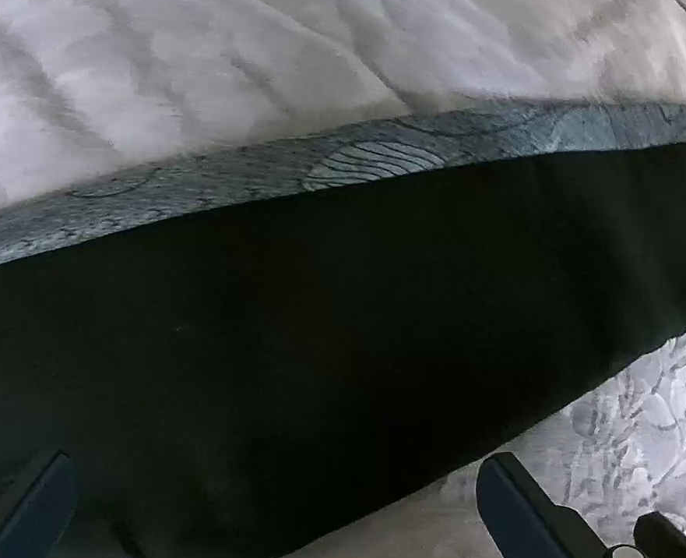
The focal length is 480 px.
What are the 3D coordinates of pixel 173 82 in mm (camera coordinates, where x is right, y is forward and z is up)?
(-81, 215, 99)

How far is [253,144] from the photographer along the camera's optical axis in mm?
211

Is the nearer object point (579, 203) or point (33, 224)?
point (33, 224)

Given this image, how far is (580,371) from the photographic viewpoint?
0.646 feet

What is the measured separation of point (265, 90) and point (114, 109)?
7.5 centimetres

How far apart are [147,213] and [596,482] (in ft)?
0.750

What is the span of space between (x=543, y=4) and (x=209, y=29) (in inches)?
9.66

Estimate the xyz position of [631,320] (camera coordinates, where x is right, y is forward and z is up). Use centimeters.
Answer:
(14.6, 21.0, -1.8)

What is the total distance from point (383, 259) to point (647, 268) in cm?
15.1

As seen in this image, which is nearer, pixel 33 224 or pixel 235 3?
pixel 33 224

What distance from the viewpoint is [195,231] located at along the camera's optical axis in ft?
0.624

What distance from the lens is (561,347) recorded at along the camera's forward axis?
199 mm

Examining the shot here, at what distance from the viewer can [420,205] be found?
21.3 centimetres

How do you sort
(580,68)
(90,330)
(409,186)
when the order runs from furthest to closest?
(580,68) → (409,186) → (90,330)

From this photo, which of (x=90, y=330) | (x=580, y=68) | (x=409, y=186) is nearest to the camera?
(x=90, y=330)

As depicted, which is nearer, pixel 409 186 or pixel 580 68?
pixel 409 186

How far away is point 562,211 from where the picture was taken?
0.742 feet

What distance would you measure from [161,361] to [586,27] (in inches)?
14.54

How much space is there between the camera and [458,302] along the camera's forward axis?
197 millimetres

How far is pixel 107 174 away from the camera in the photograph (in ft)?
0.633

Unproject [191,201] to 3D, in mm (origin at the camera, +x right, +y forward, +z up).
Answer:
(-63, 195, 34)

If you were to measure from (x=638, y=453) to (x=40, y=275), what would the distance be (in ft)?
0.920

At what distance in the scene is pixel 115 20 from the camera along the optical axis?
0.731 feet
